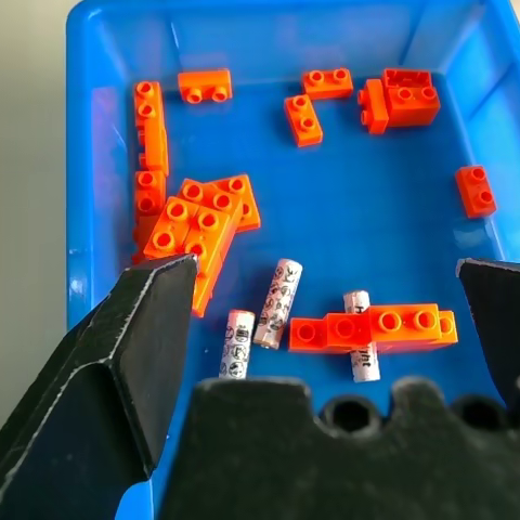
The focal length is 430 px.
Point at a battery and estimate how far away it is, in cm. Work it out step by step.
Location: (287, 275)
Opposite edges: (264, 345), (292, 260)
Size in pixels = √((292 − 264)² + (345 − 260)²) = 89 px
Real size ≈ 4.6 cm
Distance from the camera = focal length × real size ÷ size in pixels = 430 × 4.6 ÷ 89 = 22.2 cm
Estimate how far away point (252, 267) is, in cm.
22.7
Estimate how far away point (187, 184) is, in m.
0.21
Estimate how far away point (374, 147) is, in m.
0.26
